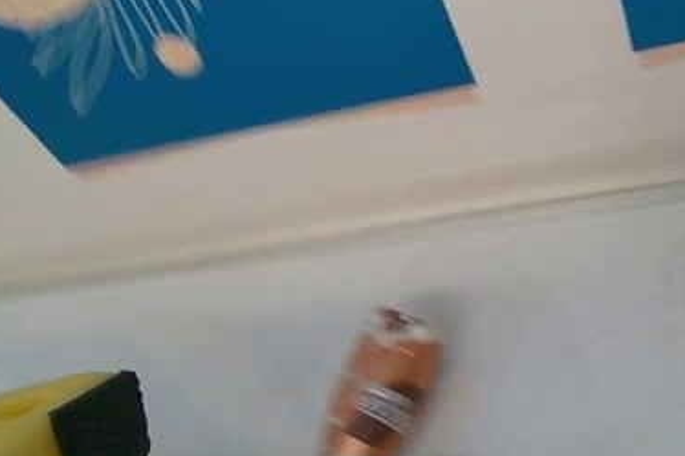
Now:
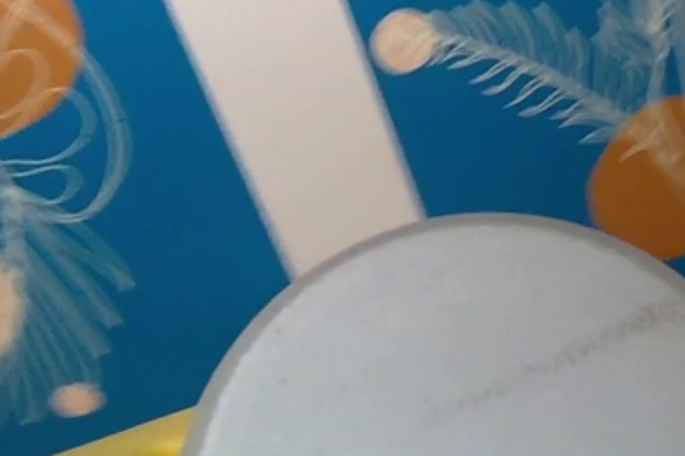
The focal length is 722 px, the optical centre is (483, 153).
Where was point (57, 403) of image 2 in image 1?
[163, 57]
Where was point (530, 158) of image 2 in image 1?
out of view
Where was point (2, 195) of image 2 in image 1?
out of view
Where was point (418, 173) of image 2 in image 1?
out of view
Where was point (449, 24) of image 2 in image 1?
out of view
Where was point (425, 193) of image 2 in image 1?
out of view
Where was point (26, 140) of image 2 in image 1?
out of view
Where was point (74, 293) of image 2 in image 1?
out of view
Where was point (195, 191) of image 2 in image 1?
out of view
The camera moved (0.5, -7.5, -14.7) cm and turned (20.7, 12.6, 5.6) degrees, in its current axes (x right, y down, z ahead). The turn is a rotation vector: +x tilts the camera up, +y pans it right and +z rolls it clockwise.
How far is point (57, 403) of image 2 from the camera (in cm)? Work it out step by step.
In image 1: (163, 57)
Lens distortion: small
Corrected for the turn = (163, 57) rotated by (-20.7, -12.6, -5.6) degrees = (-61, 374)
Shift in x = -61 - 57 = -118 px
Pixels from centre = -61 - 483 = -544 px
Depth = (focal length * move right - pixels from centre * move ahead) / shift = (722 * 0.5 - (-544) * (-14.7)) / (-118) = (361 - 7996.8) / (-118) = -7635.8 / (-118) = 64.7 cm
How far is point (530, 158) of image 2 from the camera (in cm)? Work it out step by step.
In image 1: out of view, so can't triangulate
Depth: about 62.0 cm
